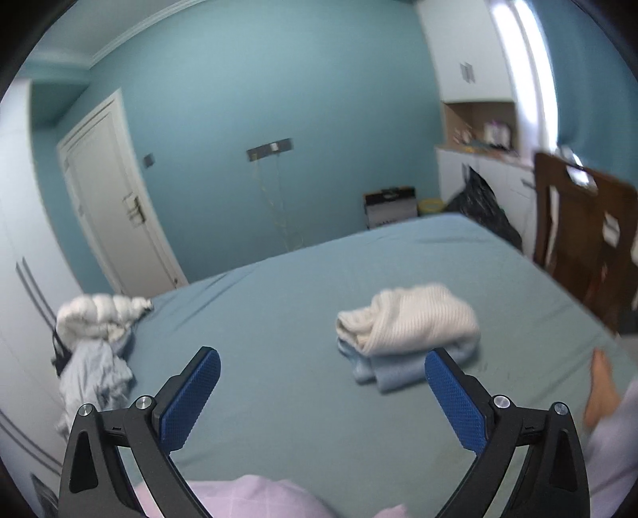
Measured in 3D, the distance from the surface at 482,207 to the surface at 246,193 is 154.3cm.
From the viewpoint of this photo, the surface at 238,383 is 54.2cm away.
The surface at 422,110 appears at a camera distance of 146.0cm.
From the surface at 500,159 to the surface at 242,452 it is 172.0cm.
